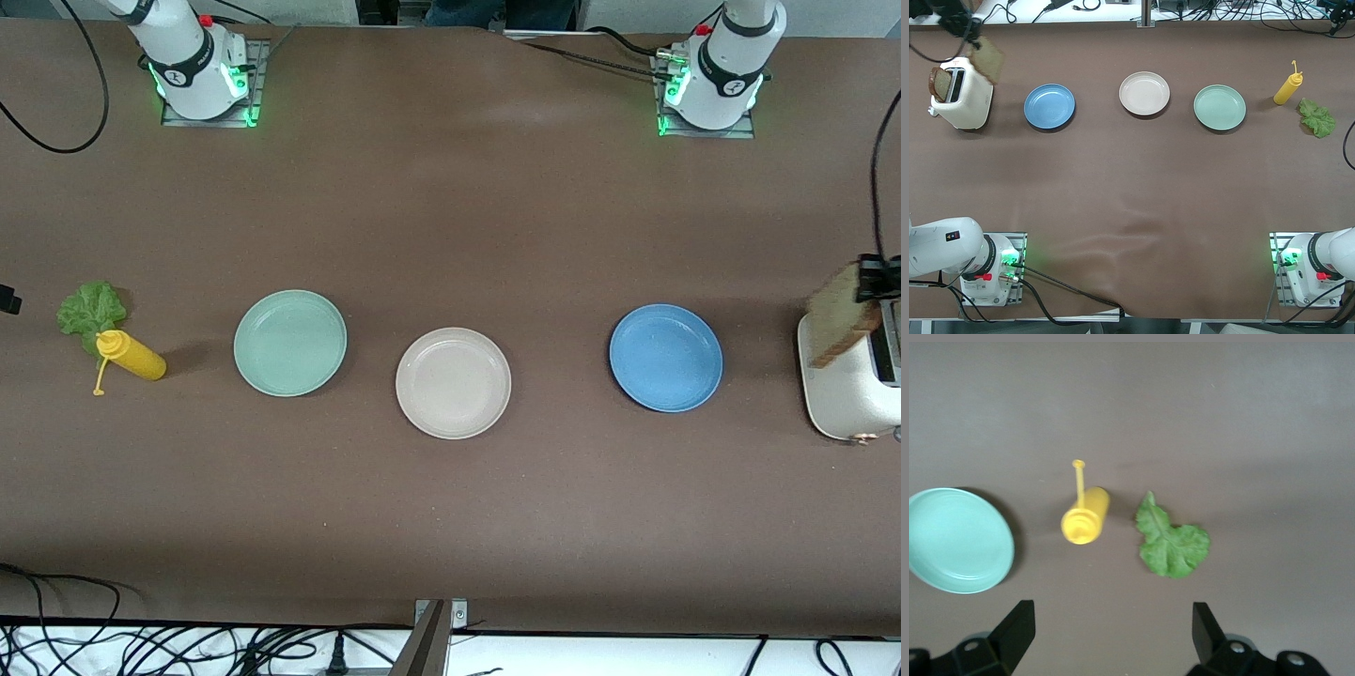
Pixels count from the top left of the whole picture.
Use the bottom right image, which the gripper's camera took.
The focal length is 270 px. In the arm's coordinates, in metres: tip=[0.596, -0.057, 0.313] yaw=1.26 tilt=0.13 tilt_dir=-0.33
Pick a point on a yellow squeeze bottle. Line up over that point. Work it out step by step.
Yellow squeeze bottle: pixel (1086, 519)
Going straight down, the gripper lands at: (1126, 500)
Offset right in the image ≈ -0.045 m
Offset up in the image ≈ 0.008 m (as if seen from straight overhead; perspective puts the point's pixel below the landing spot)
Image right, in the arm's axes = (cos(yaw), sin(yaw)) = (cos(1.26), sin(1.26)) = (0.306, 0.952)
Image up, in the arm's axes = (-sin(yaw), cos(yaw)) = (-0.952, 0.306)
Move = offset right × image right + offset up × image up = -0.045 × (0.306, 0.952) + 0.008 × (-0.952, 0.306) = (-0.021, -0.040) m
Target = tip + move = (0.596, -0.057) + (-0.021, -0.040) = (0.575, -0.097) m
Length of the move = √((-0.021)² + (-0.040)²) = 0.045 m
Lined up to begin with (within 0.02 m)? 0.045 ≥ 0.02, so no
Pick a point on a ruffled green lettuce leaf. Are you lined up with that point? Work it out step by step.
Ruffled green lettuce leaf: pixel (1172, 545)
Going straight down, the gripper lands at: (1126, 500)
Offset right in the image ≈ 0.080 m
Offset up in the image ≈ -0.080 m
Image right, in the arm's axes = (cos(yaw), sin(yaw)) = (cos(1.26), sin(1.26)) = (0.306, 0.952)
Image up, in the arm's axes = (-sin(yaw), cos(yaw)) = (-0.952, 0.306)
Move = offset right × image right + offset up × image up = 0.080 × (0.306, 0.952) + (-0.080) × (-0.952, 0.306) = (0.101, 0.052) m
Target = tip + move = (0.596, -0.057) + (0.101, 0.052) = (0.697, -0.005) m
Length of the move = √(0.101² + 0.052²) = 0.114 m
Lined up (within 0.02 m)? 0.114 ≥ 0.02, so no
